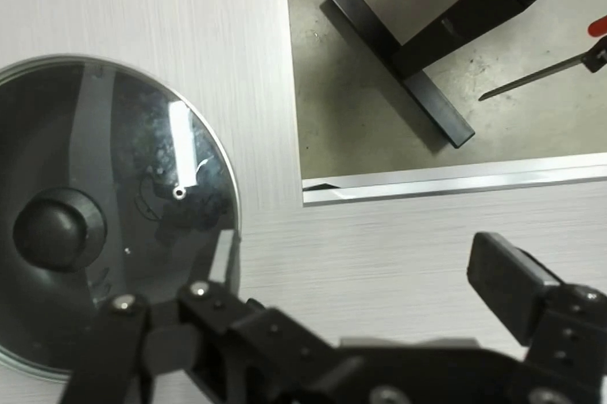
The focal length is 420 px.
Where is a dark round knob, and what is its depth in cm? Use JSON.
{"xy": [60, 224], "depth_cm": 27.1}
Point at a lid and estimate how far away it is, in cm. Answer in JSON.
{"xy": [75, 199], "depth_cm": 28.3}
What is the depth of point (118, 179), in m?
0.317
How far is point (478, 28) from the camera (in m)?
0.829
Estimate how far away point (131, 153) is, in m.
0.318
